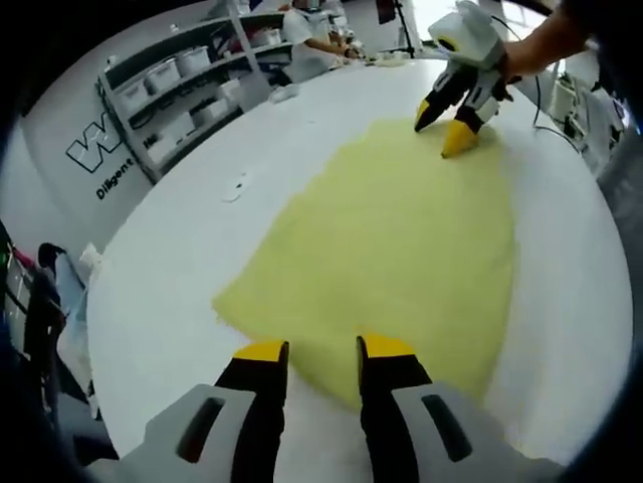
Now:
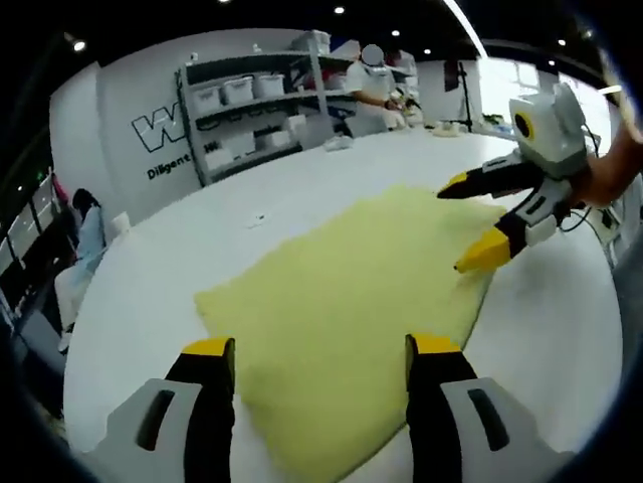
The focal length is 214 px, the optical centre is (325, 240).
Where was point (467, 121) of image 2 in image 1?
[408, 48]
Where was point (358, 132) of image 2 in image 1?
[298, 79]
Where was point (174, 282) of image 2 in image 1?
[175, 296]
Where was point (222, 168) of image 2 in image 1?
[168, 157]
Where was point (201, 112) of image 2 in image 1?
[131, 110]
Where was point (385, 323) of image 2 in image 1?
[436, 260]
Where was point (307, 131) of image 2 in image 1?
[243, 92]
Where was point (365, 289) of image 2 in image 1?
[399, 231]
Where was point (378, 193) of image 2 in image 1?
[355, 131]
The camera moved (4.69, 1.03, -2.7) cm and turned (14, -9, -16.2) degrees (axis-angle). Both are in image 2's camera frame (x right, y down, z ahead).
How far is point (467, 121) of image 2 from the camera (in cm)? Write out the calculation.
Match in image 1: (408, 48)
Lens distortion: too large to triangulate
Estimated depth ≈ 150.1 cm
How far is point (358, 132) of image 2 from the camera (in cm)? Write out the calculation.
Match in image 1: (298, 79)
Lens distortion: too large to triangulate
Estimated depth ≈ 134.4 cm
